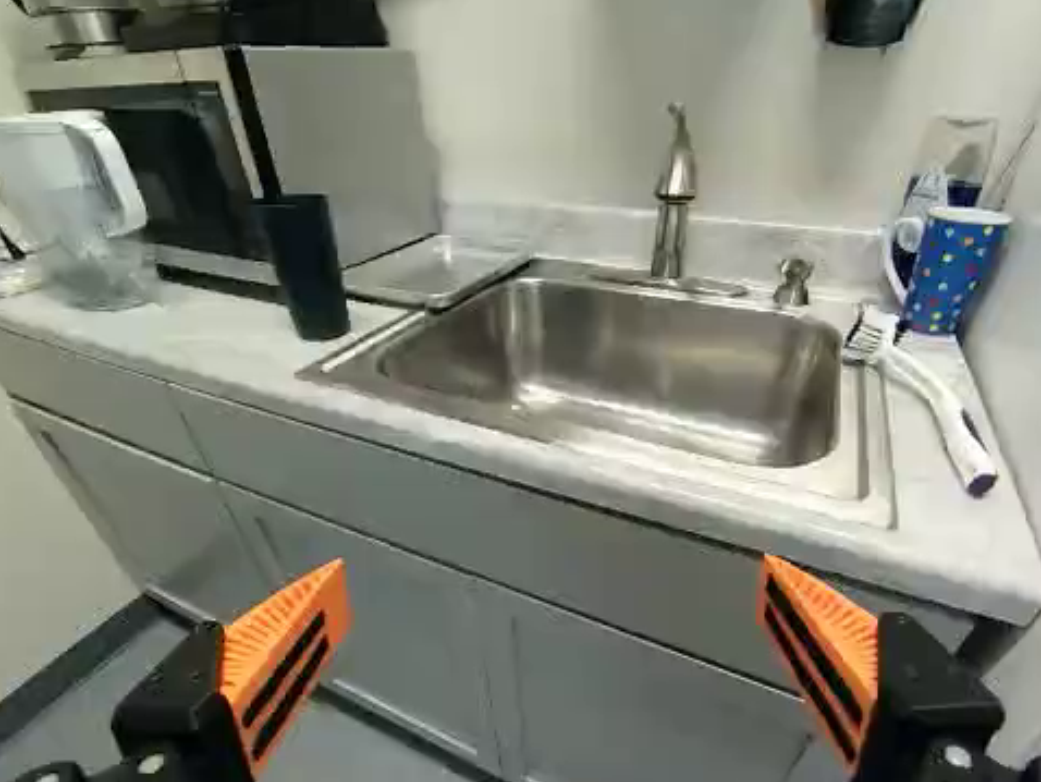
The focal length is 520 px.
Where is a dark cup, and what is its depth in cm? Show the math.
Location: (305, 271)
Opposite edges: (275, 270), (339, 256)
Apparent size = sqrt((339 - 275)^2 + (270 - 256)^2) = 66 px
Actual size ≈ 7.6 cm
Distance from the camera = focal length * actual size / apparent size = 520 * 7.6 / 66 = 59.9 cm
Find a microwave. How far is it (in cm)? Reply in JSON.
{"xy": [338, 140], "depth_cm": 76.3}
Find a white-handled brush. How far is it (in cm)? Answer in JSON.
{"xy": [941, 404], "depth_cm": 49.1}
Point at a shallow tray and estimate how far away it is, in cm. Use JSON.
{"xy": [445, 266], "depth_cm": 90.6}
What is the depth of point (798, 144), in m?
0.753
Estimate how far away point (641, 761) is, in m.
0.690
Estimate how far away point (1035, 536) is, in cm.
37.8
